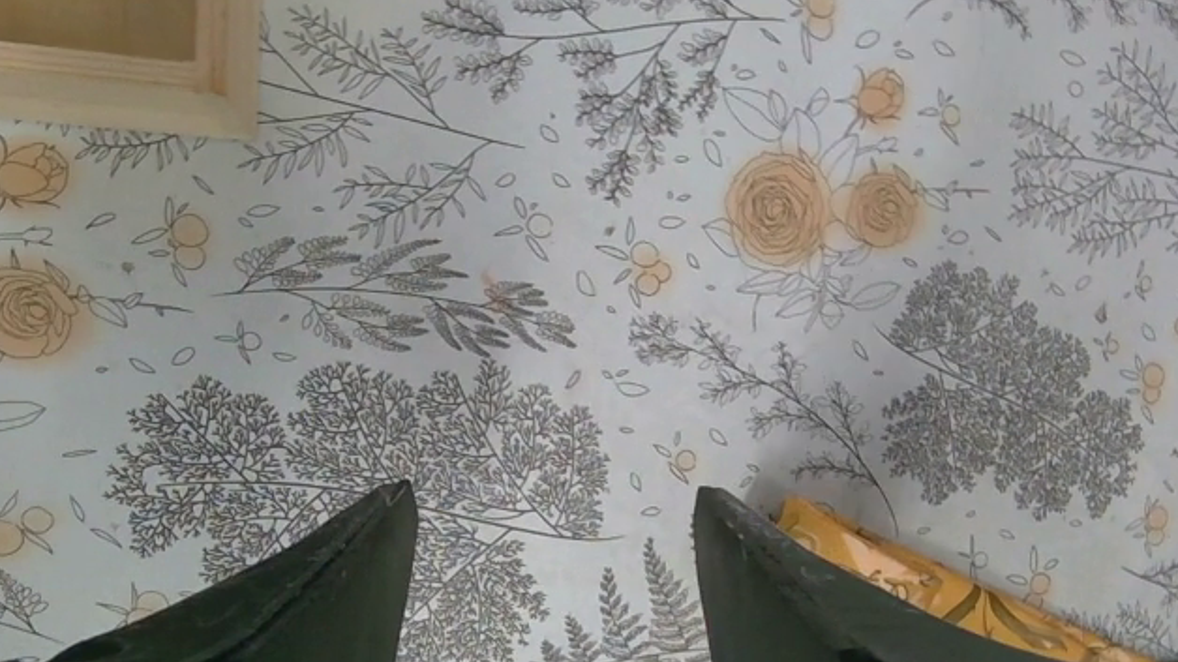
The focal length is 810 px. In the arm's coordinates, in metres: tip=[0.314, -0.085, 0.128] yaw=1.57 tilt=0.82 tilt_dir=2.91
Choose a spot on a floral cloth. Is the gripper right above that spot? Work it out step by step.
Floral cloth: at (850, 225)
Where the gripper would land: (464, 431)
Gap right in the picture ~ 0.137 m
Gap up in the picture ~ 0.070 m
Picture right, in the arm's axes = (cos(yaw), sin(yaw)) = (cos(1.57), sin(1.57)) = (0.001, 1.000)
Picture up, in the arm's axes = (-sin(yaw), cos(yaw)) = (-1.000, 0.001)
Move = gap right * picture right + gap up * picture up = 0.137 * (0.001, 1.000) + 0.070 * (-1.000, 0.001) = (-0.070, 0.137) m
Goal = tip + move = (0.314, -0.085) + (-0.070, 0.137) = (0.244, 0.052) m
Length of the move = sqrt((-0.070)**2 + 0.137**2) = 0.154 m
Lined up (within 0.02 m)? 0.154 >= 0.02, so no
